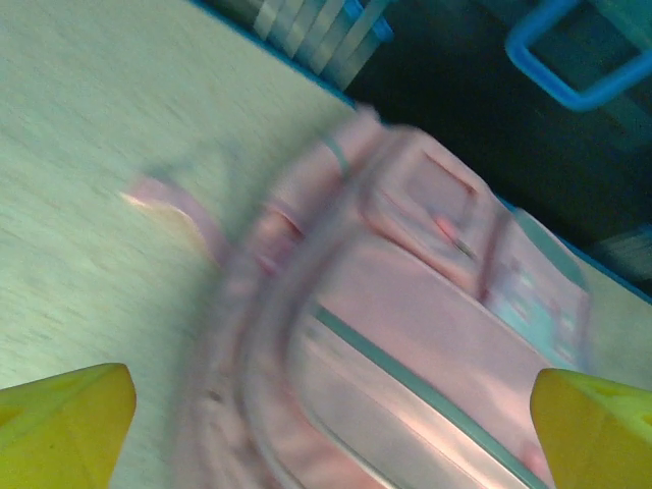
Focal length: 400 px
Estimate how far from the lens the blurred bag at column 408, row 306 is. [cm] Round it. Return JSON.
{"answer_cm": 27}
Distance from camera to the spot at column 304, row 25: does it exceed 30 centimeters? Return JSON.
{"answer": true}
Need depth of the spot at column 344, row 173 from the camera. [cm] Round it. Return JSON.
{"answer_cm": 37}
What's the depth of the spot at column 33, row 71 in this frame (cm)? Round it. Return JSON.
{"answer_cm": 31}
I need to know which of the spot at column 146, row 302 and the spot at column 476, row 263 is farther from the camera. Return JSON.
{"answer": "spot at column 476, row 263"}
